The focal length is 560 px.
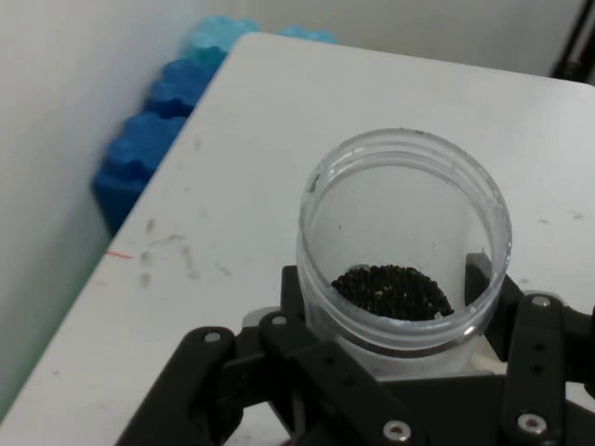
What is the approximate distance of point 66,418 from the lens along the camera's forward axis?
1.814 feet

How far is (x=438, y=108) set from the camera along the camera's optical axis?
33.17 inches

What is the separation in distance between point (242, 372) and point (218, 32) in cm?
102.7

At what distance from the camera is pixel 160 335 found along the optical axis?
0.61 m

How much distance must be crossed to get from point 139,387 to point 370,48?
31.83 inches

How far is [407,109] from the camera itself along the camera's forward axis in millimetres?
841

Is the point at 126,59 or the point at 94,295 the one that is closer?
the point at 94,295

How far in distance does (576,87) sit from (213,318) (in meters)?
0.66

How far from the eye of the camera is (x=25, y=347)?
2.584 feet

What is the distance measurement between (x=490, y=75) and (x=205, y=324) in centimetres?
59.6

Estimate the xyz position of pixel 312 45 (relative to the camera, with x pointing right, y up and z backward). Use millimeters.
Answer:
(24, 295, -940)

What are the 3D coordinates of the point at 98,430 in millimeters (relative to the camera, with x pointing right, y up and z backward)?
(-193, -201, -546)

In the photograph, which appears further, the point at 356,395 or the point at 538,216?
the point at 538,216

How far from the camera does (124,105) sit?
0.91 m

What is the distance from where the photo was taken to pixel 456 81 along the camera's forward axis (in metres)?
0.88

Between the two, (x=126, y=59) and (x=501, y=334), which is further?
(x=126, y=59)

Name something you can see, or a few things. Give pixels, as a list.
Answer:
- jar (403, 247)

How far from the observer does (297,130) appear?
31.93 inches
